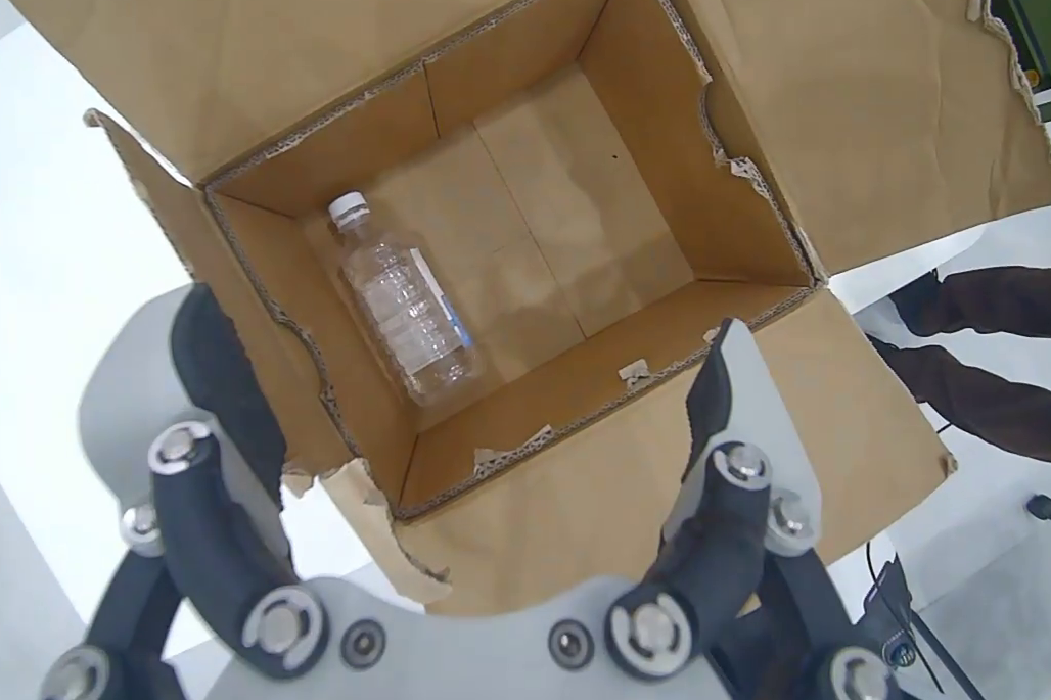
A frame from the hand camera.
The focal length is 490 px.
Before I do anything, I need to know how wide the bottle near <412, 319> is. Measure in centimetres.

~6.4 cm

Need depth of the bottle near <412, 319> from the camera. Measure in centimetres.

~39.2 cm

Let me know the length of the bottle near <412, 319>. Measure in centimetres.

~18.3 cm

